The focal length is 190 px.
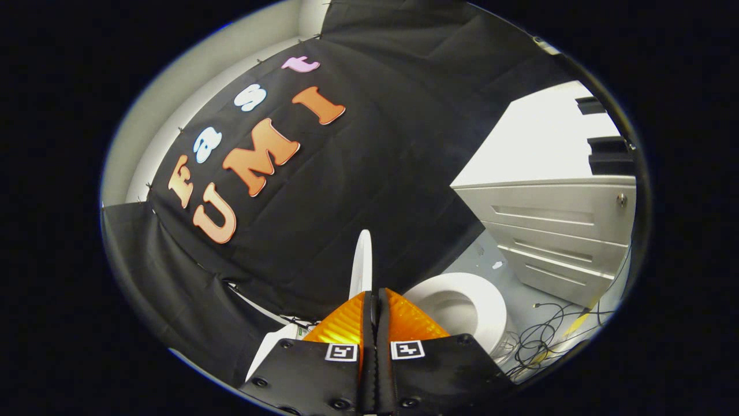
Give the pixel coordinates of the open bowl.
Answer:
[456, 309]

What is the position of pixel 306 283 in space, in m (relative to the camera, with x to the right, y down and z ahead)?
(-0.436, 0.490, 1.071)

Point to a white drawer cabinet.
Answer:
[554,231]

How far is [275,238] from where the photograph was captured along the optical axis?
970mm

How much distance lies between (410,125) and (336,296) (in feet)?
4.242

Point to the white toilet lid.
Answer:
(362, 263)

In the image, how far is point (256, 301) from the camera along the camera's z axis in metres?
1.062

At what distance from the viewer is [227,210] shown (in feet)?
2.896

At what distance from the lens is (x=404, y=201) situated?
1041mm

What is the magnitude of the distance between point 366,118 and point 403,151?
0.296 metres

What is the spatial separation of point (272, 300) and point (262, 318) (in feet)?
0.747

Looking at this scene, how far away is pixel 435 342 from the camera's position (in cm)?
6.8

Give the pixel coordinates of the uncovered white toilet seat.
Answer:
[495,306]

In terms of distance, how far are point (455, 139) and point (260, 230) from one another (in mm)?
1317

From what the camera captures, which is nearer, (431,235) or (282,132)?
(282,132)

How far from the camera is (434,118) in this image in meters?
0.949

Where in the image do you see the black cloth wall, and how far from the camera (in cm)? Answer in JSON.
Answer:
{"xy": [358, 173], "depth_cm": 96.4}

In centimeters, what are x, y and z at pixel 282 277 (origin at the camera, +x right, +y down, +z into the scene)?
(-58.8, 44.4, 103.5)

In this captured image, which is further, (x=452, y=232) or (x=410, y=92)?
(x=452, y=232)

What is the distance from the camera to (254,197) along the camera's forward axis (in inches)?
35.38

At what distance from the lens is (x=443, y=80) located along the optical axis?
88.0cm
